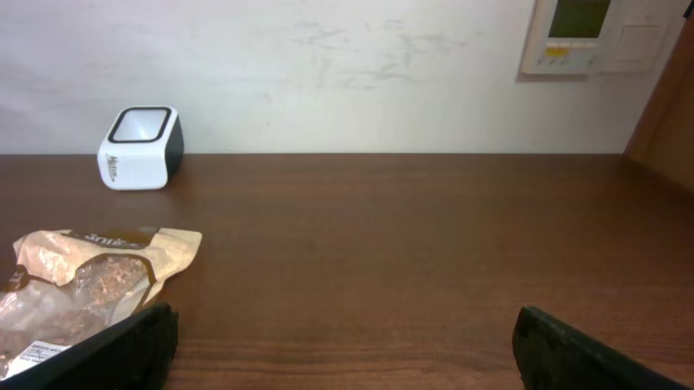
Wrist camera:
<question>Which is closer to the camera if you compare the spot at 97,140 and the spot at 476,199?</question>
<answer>spot at 476,199</answer>
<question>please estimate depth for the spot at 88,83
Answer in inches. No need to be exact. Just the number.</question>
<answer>22</answer>
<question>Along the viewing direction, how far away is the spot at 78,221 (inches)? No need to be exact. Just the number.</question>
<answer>17</answer>
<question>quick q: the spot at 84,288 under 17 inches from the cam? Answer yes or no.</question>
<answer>Yes</answer>
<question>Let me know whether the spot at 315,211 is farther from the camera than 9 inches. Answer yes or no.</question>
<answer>Yes</answer>
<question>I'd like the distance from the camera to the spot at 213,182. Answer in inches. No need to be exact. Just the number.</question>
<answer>21</answer>
